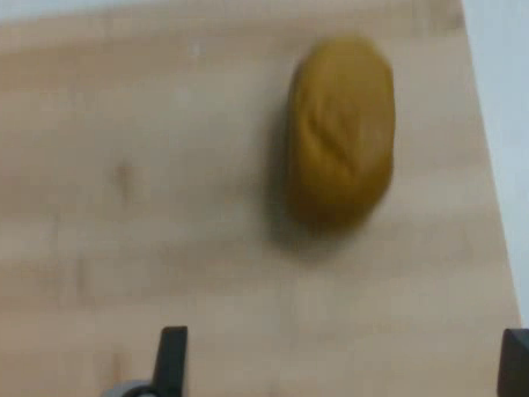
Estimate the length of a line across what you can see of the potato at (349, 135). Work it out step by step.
Real size ≈ 5.1 cm
Edge pixels: (285, 134), (394, 136)
Size in pixels = sqrt((394 - 285)^2 + (136 - 134)^2) = 109 px
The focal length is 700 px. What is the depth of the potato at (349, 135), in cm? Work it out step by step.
Depth = focal length * real size / size in pixels = 700 * 5.1 / 109 = 32.8 cm
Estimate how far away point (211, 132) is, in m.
0.380
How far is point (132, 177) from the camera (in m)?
0.379
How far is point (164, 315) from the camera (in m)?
0.359
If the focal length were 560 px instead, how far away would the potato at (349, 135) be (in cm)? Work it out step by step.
Depth = focal length * real size / size in pixels = 560 * 5.1 / 109 = 26.2 cm
